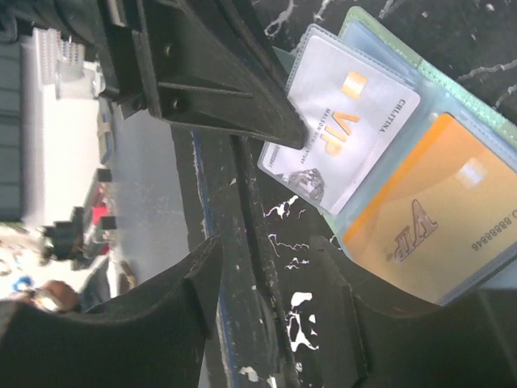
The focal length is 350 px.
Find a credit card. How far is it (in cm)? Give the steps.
Position in the image: (456, 214)
Edge pixels: (390, 177), (496, 269)
Apparent size = sqrt((496 - 390)^2 + (269 - 177)^2) = 140 px
True size: about 5.7 cm
Distance from the camera = focal length * true size / apparent size = 350 * 5.7 / 140 = 14.2 cm
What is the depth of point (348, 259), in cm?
11.0
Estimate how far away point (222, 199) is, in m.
0.335
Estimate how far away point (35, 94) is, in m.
2.179
